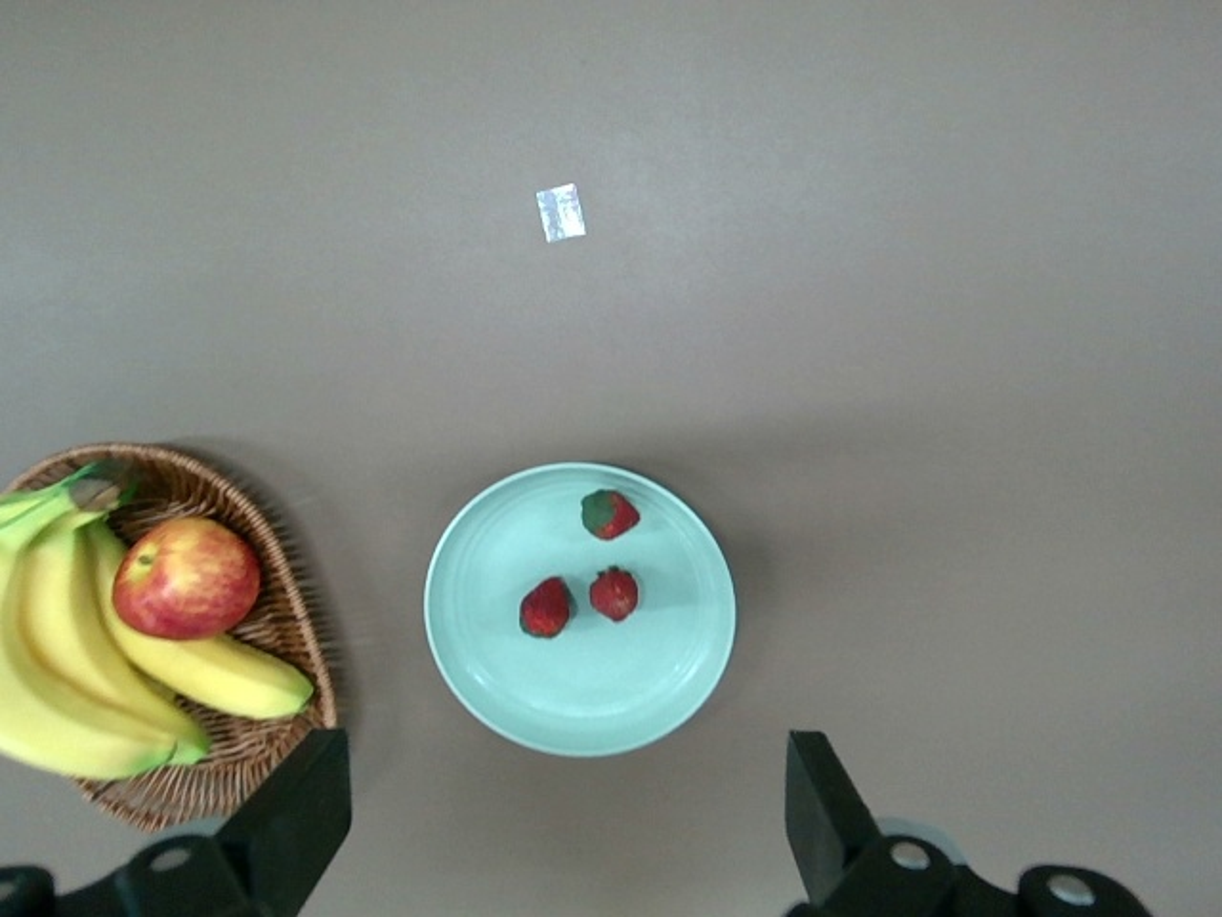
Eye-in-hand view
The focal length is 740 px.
To reach the red-yellow apple, the plate @ (573,698) would have to move horizontally in the image, toward the left.
If one of the berries were picked up and set down at the red-yellow apple, it would have traveled across the image to the left.
The side of the image the small pale tag must move toward to reach the red-yellow apple is the left.
Considering only the image's vertical axis, the way the small pale tag lies from the red-yellow apple is up.
The way the small pale tag must go, vertically in the frame, to land at the berries is down.
the on-screen vertical direction for getting the plate @ (573,698) to the small pale tag is up
